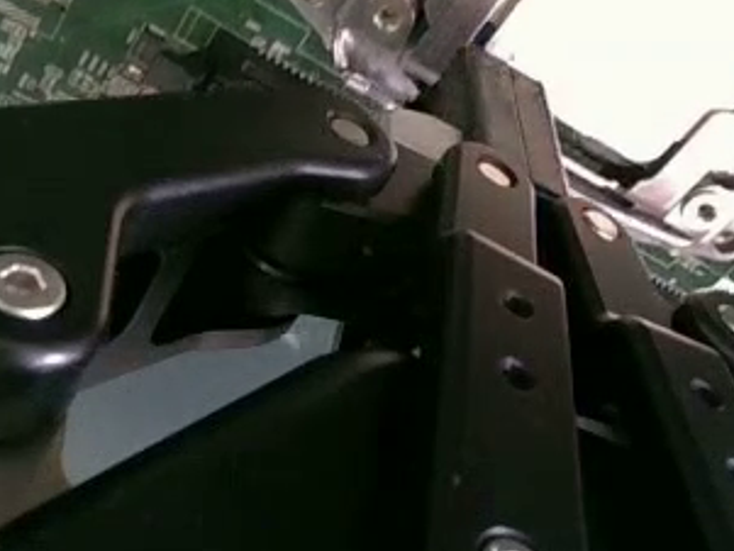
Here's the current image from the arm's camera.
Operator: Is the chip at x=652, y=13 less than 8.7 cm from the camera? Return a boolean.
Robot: False
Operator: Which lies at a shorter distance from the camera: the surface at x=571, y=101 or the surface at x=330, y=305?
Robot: The surface at x=330, y=305
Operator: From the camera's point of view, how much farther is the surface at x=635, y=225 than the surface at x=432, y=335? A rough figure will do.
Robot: 9 cm
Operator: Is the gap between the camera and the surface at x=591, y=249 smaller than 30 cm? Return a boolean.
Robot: True
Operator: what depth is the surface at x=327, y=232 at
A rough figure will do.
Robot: 11 cm
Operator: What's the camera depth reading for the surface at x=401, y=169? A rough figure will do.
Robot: 12 cm
